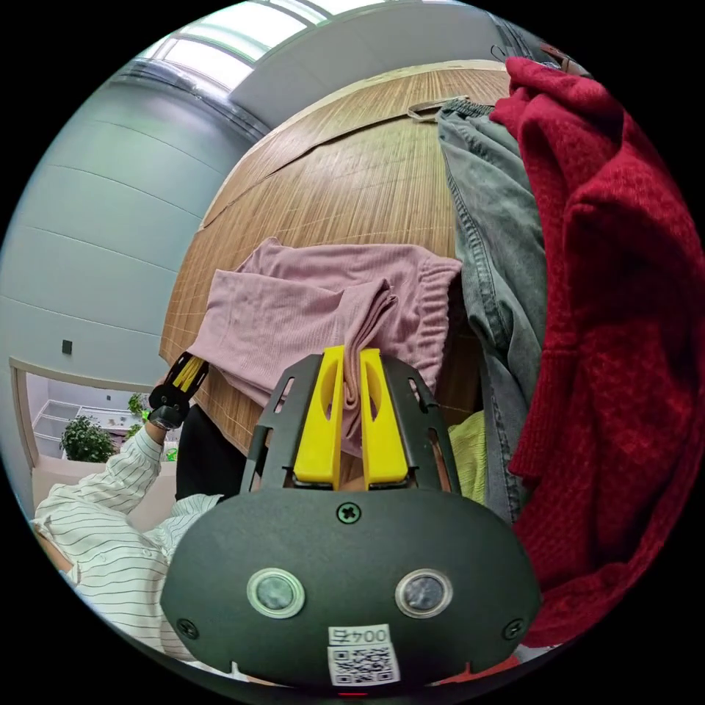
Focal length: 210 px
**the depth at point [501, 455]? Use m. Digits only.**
0.131

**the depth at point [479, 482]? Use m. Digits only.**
0.143

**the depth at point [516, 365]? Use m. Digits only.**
0.111

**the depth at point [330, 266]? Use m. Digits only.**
0.275

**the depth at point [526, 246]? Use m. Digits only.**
0.103

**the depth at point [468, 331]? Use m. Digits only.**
0.191

